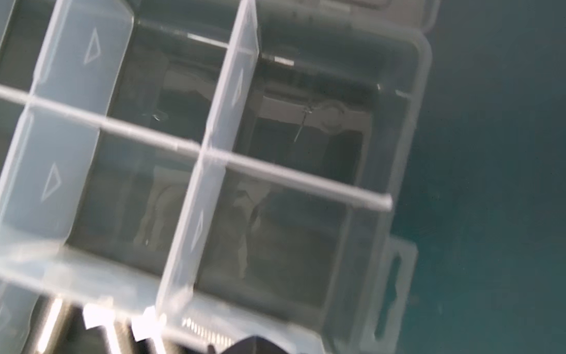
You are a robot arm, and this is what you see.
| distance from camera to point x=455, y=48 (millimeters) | 201 |
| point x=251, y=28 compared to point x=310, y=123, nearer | point x=251, y=28 |
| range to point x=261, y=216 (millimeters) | 181 |
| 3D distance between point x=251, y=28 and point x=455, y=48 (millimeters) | 120 |
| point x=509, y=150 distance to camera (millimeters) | 195 |
